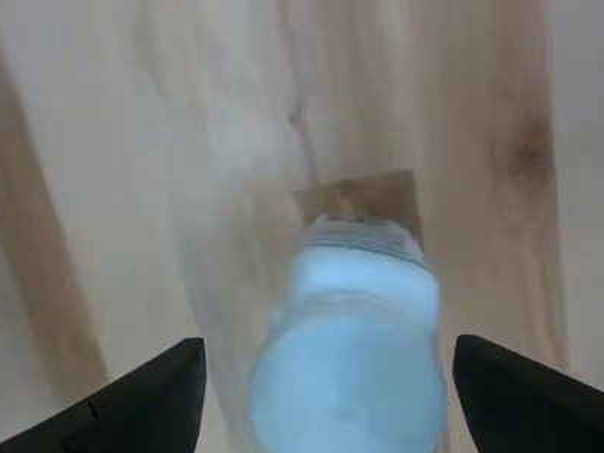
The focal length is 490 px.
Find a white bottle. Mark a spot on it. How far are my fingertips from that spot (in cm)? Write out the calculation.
Where the fingertips would meet: pixel (330, 361), depth ≈ 11.0 cm
White bottle: pixel (348, 392), depth ≈ 9.2 cm
Forward = object depth − fingertip depth = 9.2 − 11.0 = -1.8 cm
Right of the fingertips ≈ 0.2 cm
Down from the fingertips ≈ 0.3 cm
Total distance = √(forward² + right² + down²) = √((-1.8)² + 0.2² + 0.3²) = 1.8 cm
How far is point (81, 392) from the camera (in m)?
0.20
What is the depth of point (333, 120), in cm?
16.0
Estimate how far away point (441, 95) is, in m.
0.15
